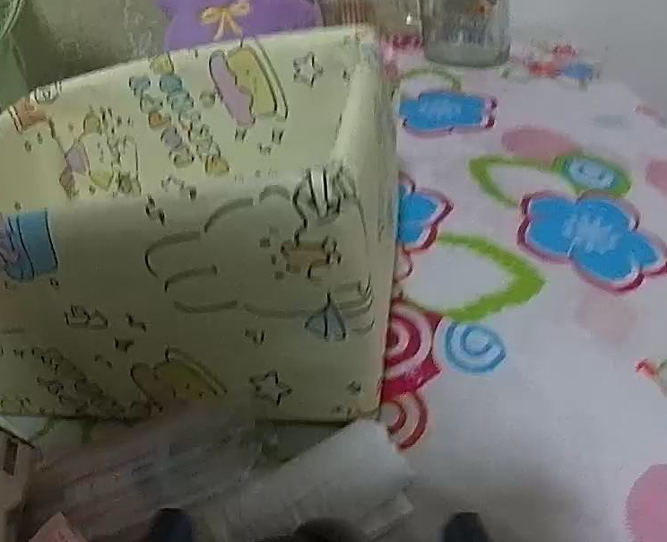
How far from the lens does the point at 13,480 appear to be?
0.487 feet

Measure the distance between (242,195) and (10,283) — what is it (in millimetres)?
82

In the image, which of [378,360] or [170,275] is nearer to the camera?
[170,275]

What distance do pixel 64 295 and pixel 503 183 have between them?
23.6cm

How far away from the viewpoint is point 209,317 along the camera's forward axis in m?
0.154

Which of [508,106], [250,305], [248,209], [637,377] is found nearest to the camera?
[248,209]

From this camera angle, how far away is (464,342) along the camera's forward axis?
0.211 meters

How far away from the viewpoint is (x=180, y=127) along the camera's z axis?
0.891ft

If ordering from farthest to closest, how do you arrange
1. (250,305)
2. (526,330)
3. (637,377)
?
(526,330), (637,377), (250,305)

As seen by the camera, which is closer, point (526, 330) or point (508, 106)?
point (526, 330)

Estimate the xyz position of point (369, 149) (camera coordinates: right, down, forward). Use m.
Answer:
(0.011, -0.036, 0.159)

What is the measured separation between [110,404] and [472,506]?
0.133 m

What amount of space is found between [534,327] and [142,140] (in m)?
0.213

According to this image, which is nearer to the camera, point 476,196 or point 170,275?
point 170,275

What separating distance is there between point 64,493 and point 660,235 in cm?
29.2

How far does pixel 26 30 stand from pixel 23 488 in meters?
0.600

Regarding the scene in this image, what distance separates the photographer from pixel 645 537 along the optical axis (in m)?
0.138

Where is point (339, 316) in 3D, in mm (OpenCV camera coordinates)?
(2, 12, 151)

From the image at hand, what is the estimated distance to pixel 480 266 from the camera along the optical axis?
0.247 metres

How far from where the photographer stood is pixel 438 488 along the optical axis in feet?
0.540

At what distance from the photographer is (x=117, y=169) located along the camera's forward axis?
0.949 feet

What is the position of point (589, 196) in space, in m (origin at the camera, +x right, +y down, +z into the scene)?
(0.141, -0.046, 0.284)

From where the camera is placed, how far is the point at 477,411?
0.185m
